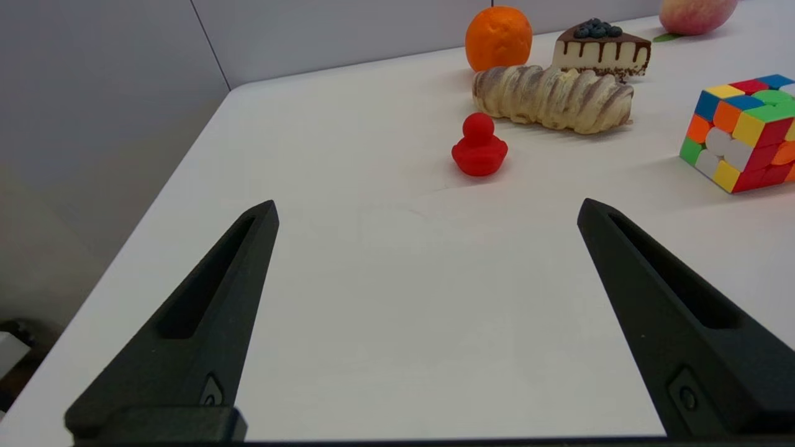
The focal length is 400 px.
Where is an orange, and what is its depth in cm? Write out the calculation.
Pixel: (498, 41)
Endpoints: (465, 42), (531, 31)
Span in pixels = sqrt((531 - 465)^2 + (42 - 31)^2) = 67 px
Actual span: about 7.2 cm
Distance from the camera = focal length * actual span / span in pixels = 400 * 7.2 / 67 = 43.0 cm
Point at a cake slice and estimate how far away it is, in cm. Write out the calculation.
Pixel: (594, 47)
Endpoints: (557, 39), (650, 57)
Span in pixels = sqrt((650 - 557)^2 + (57 - 39)^2) = 95 px
Actual span: about 9.3 cm
Distance from the camera = focal length * actual span / span in pixels = 400 * 9.3 / 95 = 39.2 cm
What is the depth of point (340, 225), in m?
0.314
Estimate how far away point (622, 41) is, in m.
0.403
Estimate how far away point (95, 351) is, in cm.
25.6
